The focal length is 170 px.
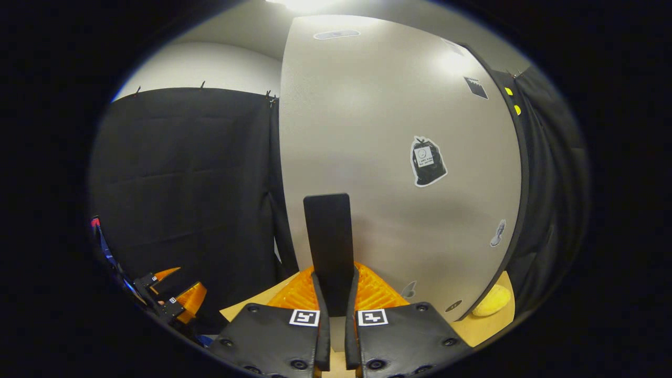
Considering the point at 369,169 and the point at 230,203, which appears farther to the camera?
the point at 230,203

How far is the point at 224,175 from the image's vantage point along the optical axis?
62.4 cm

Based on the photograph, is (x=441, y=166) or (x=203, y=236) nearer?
(x=441, y=166)

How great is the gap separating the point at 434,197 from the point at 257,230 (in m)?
0.793

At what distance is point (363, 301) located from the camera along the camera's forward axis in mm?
80

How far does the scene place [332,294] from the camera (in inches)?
4.37

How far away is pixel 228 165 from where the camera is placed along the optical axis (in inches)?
24.98

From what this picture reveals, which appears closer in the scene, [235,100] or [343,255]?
[343,255]

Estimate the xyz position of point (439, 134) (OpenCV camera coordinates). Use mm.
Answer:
(81, -52, 109)

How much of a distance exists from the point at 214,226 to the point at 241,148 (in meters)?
0.424

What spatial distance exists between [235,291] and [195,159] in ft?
2.512

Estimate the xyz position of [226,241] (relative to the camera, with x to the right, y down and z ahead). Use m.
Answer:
(-0.514, 0.254, 0.631)

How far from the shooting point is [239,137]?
2.162ft

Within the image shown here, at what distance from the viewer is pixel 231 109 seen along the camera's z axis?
24.69 inches

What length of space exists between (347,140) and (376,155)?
0.093ft

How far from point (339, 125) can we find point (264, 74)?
8.010 ft

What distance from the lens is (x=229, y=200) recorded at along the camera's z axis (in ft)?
2.108

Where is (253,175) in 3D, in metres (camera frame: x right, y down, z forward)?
(-0.390, -0.091, 0.717)

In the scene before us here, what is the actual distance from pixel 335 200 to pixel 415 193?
0.062 metres

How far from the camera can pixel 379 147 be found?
12.7 cm

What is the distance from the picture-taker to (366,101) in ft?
0.411
